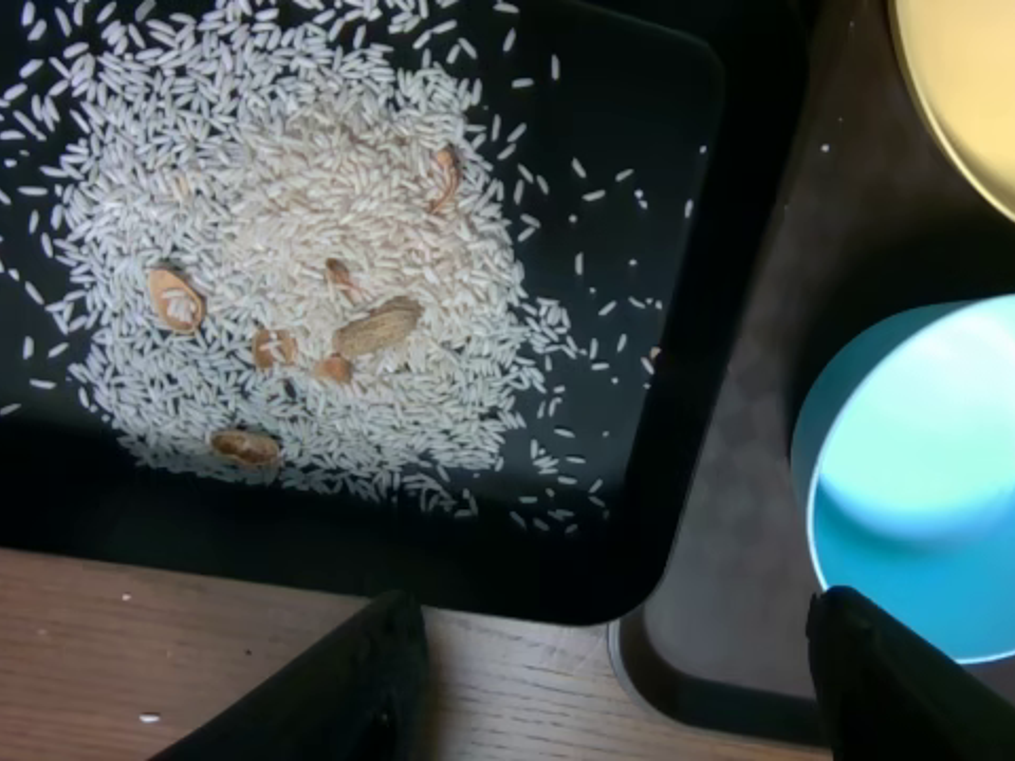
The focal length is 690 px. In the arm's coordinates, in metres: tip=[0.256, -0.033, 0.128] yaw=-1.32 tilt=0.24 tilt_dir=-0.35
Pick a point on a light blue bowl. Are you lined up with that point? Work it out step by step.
Light blue bowl: at (990, 447)
Where the gripper would land: (551, 379)
Error right in the image: about 0.158 m
Error up in the image: about -0.027 m
Image right, in the arm's axes = (cos(yaw), sin(yaw)) = (cos(-1.32), sin(-1.32)) = (0.248, -0.969)
Image up, in the arm's axes = (-sin(yaw), cos(yaw)) = (0.969, 0.248)
Move = error right * image right + error up * image up = 0.158 * (0.248, -0.969) + (-0.027) * (0.969, 0.248) = (0.013, -0.160) m
New position = tip + move = (0.256, -0.033) + (0.013, -0.160) = (0.269, -0.193) m
Length of the move = sqrt(0.013^2 + (-0.160)^2) = 0.161 m
Lined up (within 0.02 m)? 0.161 >= 0.02, so no
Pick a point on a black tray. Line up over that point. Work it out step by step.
Black tray: at (684, 70)
Where the gripper would land: (551, 379)
Error right in the image: about 0.040 m
Error up in the image: about 0.094 m
Image right, in the arm's axes = (cos(yaw), sin(yaw)) = (cos(-1.32), sin(-1.32)) = (0.248, -0.969)
Image up, in the arm's axes = (-sin(yaw), cos(yaw)) = (0.969, 0.248)
Move = error right * image right + error up * image up = 0.040 * (0.248, -0.969) + 0.094 * (0.969, 0.248) = (0.101, -0.015) m
New position = tip + move = (0.256, -0.033) + (0.101, -0.015) = (0.357, -0.048) m
Length of the move = sqrt(0.101^2 + (-0.015)^2) = 0.102 m
Lined up to begin with (within 0.02 m)? 0.102 >= 0.02, so no
